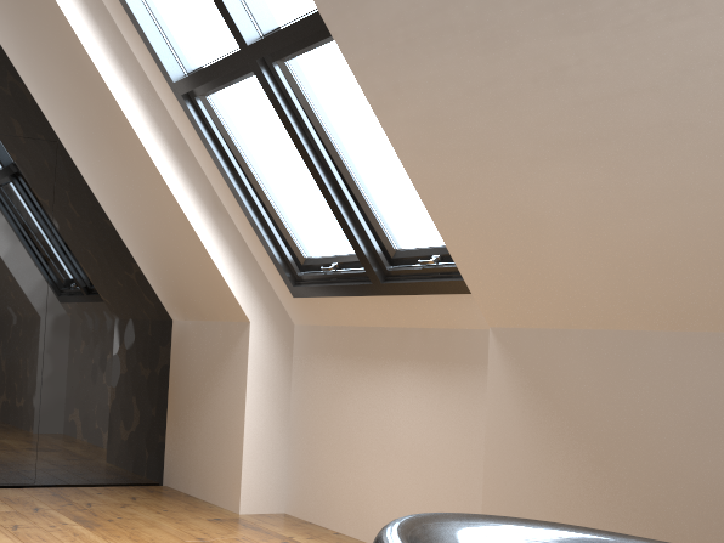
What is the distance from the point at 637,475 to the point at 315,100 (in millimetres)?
2047

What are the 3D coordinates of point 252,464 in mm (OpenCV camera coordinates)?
(-575, 1009, 5596)

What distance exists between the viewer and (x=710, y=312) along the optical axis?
3047 millimetres

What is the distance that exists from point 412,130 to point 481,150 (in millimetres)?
305

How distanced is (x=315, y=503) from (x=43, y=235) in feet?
7.35

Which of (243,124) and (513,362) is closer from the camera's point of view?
(513,362)

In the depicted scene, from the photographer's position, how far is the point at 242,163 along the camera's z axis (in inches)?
207

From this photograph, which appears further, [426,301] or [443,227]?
[426,301]

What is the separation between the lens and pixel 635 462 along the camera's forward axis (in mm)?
3285

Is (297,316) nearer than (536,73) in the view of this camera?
No

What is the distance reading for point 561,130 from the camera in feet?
10.1

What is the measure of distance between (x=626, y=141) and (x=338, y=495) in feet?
9.36

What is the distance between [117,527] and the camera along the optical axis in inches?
195

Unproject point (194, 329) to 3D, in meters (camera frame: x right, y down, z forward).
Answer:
(-0.98, 0.34, 6.24)

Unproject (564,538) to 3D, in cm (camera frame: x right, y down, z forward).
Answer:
(39, 52, 210)

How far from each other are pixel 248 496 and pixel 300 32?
2579mm

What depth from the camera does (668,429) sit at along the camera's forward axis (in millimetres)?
3189

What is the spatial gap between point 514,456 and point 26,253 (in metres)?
3.47

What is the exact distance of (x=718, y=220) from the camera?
2.83m

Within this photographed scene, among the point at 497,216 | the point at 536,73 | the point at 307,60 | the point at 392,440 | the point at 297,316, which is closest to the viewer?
the point at 536,73

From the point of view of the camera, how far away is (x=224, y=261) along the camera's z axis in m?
5.55

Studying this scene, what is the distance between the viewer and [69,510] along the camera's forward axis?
17.5ft

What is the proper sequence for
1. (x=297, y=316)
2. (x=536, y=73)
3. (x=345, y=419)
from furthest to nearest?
(x=297, y=316)
(x=345, y=419)
(x=536, y=73)
